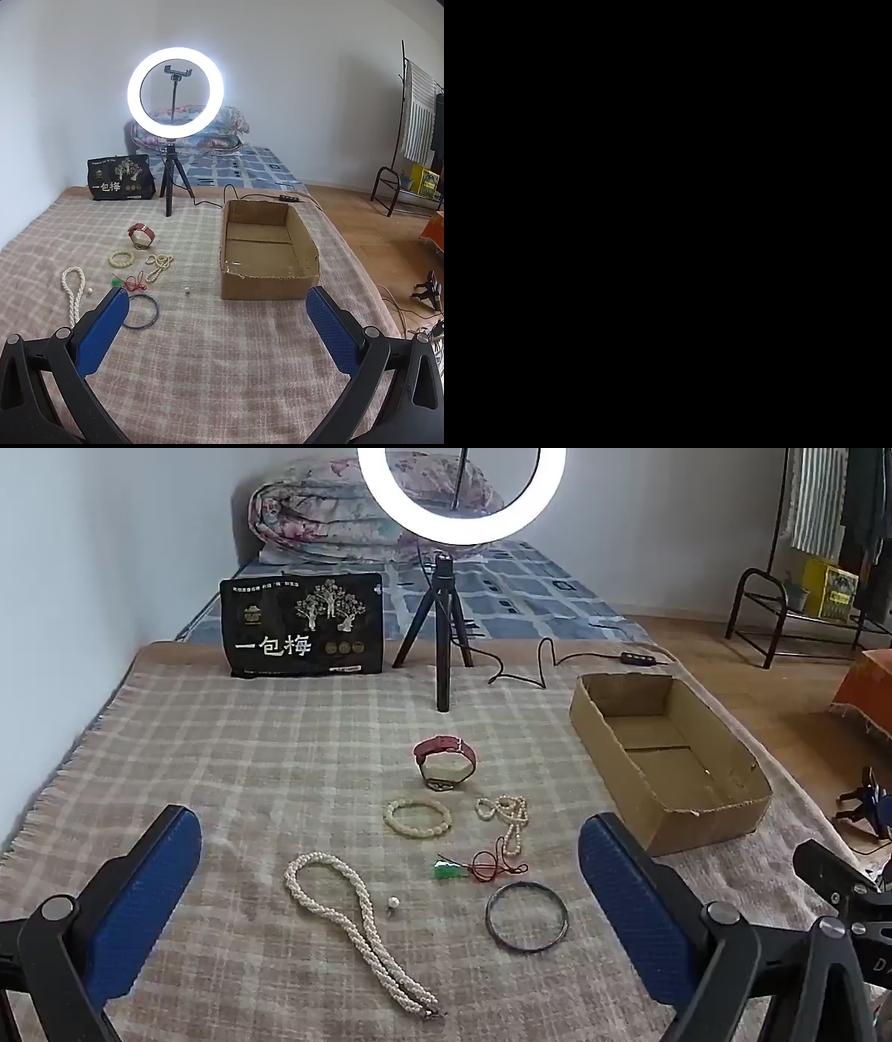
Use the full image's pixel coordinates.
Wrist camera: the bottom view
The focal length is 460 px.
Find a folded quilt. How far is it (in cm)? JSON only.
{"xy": [338, 511], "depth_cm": 121.4}
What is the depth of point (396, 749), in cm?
51.2
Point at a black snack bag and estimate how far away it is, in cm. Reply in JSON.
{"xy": [304, 627], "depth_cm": 63.3}
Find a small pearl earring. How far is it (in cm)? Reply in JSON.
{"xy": [394, 905], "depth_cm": 32.8}
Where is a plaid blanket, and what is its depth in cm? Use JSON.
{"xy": [249, 779], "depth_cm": 45.4}
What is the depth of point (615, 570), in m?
1.80
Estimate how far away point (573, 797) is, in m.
0.44
